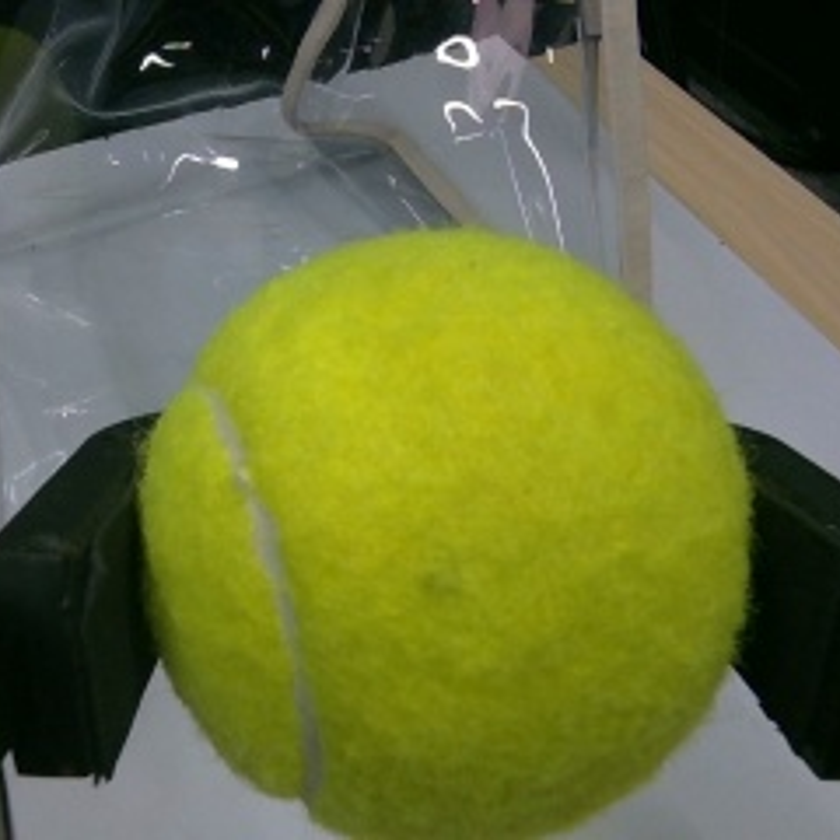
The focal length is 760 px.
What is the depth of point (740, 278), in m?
0.356
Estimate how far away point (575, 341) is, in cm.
6.8
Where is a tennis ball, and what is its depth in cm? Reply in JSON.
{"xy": [449, 491], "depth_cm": 6.1}
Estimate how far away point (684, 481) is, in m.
0.067
